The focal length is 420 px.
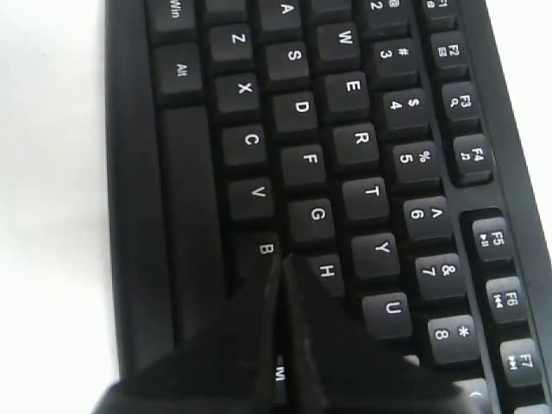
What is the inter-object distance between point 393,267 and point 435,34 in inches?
3.23

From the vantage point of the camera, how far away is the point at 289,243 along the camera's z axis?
0.14 metres

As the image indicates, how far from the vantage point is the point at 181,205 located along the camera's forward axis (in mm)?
141

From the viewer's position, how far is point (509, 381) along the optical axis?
0.13m

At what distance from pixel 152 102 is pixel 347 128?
0.225 feet

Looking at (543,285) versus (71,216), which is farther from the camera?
(71,216)

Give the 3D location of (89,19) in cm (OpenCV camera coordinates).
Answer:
(-7.4, -6.8, 17.1)

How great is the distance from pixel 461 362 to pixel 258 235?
2.87 inches

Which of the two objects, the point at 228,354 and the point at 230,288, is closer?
the point at 228,354

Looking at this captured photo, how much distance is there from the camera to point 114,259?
0.477ft

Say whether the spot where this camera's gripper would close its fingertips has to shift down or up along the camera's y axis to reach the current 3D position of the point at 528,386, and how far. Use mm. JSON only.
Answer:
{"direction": "down", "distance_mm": 25}

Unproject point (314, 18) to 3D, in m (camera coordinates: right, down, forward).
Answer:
(0.014, -0.061, 0.152)

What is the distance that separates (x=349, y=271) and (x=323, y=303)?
0.165ft

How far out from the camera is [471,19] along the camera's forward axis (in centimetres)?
15.3

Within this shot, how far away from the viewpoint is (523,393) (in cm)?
12.8

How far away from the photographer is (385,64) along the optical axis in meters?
0.15

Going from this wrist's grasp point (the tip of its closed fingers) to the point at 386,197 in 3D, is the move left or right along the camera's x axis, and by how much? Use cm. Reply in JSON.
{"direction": "right", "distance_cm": 3.5}

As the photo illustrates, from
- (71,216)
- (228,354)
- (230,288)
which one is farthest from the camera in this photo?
(71,216)

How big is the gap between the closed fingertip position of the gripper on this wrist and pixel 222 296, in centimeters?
2.3

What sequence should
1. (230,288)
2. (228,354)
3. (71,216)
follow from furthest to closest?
(71,216), (230,288), (228,354)

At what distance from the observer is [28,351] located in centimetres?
14.7

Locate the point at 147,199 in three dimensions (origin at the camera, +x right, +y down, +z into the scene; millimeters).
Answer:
(-43, 3, 144)

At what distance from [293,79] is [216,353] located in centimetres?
10.4

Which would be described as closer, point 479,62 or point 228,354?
point 228,354

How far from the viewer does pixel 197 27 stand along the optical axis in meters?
0.15

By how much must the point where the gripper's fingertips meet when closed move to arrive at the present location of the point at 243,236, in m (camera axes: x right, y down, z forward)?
(-0.012, -0.018, 0.018)

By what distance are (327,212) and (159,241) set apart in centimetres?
5.6
